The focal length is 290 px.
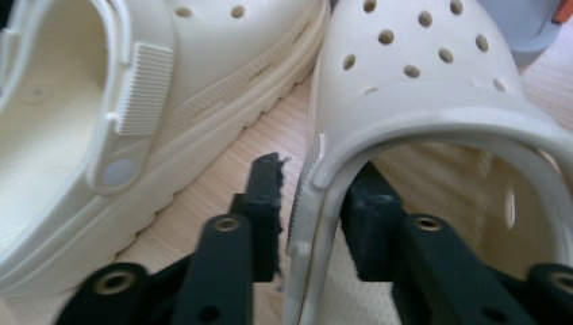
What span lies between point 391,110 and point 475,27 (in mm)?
84

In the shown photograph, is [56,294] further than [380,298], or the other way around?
[56,294]

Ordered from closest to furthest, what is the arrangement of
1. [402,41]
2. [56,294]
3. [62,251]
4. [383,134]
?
1. [383,134]
2. [402,41]
3. [62,251]
4. [56,294]

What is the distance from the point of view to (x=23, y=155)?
162 millimetres

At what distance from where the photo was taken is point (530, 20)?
0.187 meters

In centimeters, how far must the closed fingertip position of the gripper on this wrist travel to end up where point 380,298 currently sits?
7.5

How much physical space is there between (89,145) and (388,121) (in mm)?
117

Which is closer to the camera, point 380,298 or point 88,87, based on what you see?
point 380,298

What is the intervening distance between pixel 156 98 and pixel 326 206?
0.278 ft

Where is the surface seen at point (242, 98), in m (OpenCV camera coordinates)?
(-0.025, -0.037, 0.172)

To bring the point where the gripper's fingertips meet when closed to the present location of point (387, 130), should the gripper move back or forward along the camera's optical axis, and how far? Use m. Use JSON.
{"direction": "back", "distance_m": 0.042}

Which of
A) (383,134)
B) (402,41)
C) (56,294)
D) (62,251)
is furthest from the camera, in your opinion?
(56,294)

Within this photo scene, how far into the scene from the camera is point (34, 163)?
0.163m

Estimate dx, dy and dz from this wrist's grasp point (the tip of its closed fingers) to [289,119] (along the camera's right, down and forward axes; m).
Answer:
(-0.006, -0.034, 0.081)

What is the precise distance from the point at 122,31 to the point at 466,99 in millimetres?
113

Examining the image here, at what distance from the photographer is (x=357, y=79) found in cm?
10.9

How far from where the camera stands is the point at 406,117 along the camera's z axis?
0.228 ft

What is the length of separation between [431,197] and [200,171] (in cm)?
13.2

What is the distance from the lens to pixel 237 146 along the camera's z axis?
0.190m

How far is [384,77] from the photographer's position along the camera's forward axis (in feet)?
0.341

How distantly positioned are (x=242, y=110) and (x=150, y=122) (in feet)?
0.204

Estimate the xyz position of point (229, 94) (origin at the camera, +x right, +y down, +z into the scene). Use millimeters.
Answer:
(-31, -37, 160)

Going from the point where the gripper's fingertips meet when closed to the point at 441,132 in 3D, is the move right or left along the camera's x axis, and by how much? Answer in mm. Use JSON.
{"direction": "right", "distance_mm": 30}

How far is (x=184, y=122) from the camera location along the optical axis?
0.149m

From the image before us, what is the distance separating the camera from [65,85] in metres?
0.166

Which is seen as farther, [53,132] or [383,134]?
[53,132]

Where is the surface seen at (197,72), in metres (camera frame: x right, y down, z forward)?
(-0.041, -0.042, 0.137)
